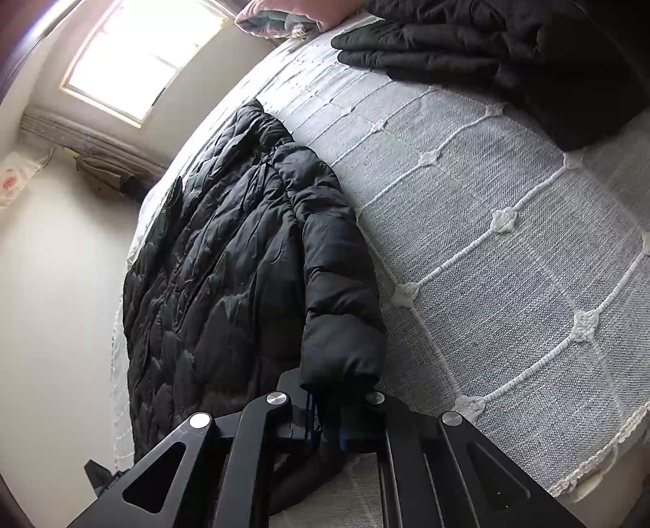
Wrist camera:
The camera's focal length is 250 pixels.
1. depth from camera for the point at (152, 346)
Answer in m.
0.320 m.
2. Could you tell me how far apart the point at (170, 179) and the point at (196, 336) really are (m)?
1.080 m.
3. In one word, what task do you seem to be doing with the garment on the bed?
Folding
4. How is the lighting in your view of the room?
Daylight lights the room, but the window is overexposed to white.
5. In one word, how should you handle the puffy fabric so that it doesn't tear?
Gently
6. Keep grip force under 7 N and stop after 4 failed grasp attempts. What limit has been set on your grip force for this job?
Under 7 N
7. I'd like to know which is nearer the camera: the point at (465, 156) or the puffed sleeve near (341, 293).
The puffed sleeve near (341, 293).
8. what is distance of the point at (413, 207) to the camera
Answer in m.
0.150 m.
